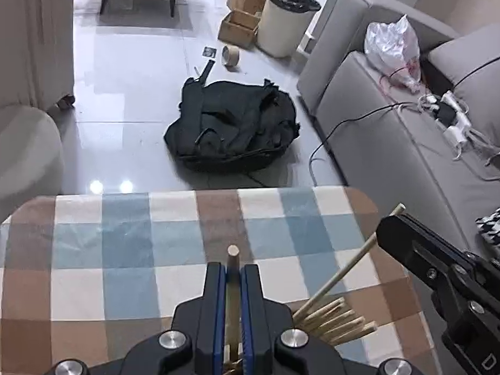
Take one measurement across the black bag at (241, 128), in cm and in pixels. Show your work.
Real span ≈ 34.7 cm
Edges: (180, 106), (288, 146)
Span in the image = sqrt((288 - 180)^2 + (146 - 106)^2) = 115 px
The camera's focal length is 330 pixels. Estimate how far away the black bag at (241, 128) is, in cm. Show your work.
Depth = focal length * real span / span in the image = 330 * 34.7 / 115 = 99.6 cm
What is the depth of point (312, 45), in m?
1.464
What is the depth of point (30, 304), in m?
0.313
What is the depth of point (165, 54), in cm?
124.8
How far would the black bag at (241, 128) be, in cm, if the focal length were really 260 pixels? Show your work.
Depth = focal length * real span / span in the image = 260 * 34.7 / 115 = 78.5 cm
